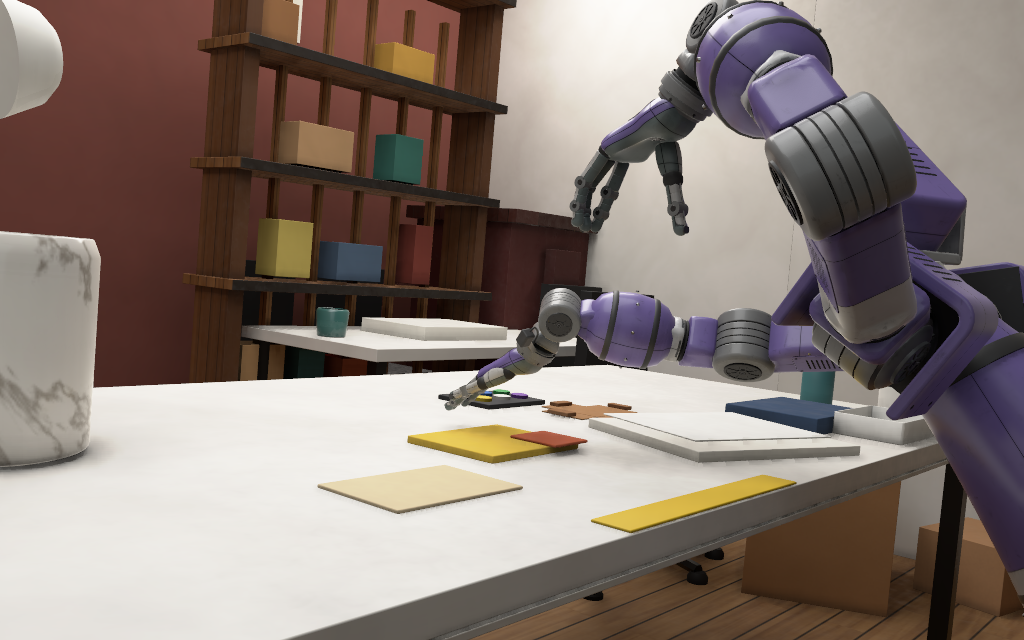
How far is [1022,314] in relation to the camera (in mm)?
1220

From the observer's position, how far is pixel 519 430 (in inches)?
62.51

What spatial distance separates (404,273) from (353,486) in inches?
110.03

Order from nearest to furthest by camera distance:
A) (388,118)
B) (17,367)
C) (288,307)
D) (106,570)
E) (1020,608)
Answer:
1. (106,570)
2. (17,367)
3. (1020,608)
4. (288,307)
5. (388,118)

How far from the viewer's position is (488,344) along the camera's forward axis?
3.408m

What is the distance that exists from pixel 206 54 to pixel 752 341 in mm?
3154

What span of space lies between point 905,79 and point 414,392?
2701 mm

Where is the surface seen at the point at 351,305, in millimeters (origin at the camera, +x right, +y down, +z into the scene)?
(-631, -57, 3752)

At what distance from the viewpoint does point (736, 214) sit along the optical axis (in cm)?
421.0

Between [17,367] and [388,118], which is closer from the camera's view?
[17,367]

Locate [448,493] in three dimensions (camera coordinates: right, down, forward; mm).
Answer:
(-76, 208, 1143)

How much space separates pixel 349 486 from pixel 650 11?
12.614ft

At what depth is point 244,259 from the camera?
320.2cm

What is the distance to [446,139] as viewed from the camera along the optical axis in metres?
5.013

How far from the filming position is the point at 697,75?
910 millimetres

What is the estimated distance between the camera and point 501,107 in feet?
13.266

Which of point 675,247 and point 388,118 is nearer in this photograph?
point 675,247

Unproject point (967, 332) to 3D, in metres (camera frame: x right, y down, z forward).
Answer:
(0.437, 0.012, 0.916)

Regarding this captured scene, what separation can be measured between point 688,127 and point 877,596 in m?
2.467

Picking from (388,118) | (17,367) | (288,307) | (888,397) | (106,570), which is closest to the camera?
(106,570)

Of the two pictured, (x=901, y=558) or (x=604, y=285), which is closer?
(x=901, y=558)

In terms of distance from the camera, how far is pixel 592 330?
1469 mm

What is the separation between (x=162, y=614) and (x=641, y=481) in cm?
75.4
